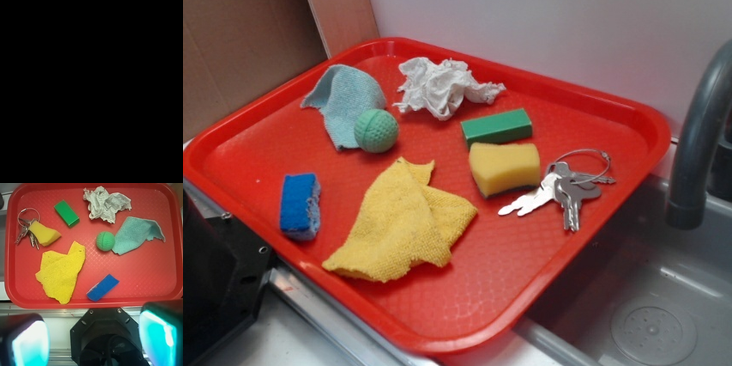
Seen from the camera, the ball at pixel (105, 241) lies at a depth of 25 centimetres.
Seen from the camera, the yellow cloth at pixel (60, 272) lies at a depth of 27 centimetres.
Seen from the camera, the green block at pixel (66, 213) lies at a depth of 28 centimetres.
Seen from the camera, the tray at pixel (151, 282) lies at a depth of 28 centimetres.
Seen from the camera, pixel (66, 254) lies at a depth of 29 centimetres.
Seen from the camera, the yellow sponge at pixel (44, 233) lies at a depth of 27 centimetres.
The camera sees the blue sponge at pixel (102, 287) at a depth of 27 centimetres.
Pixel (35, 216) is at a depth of 30 centimetres.
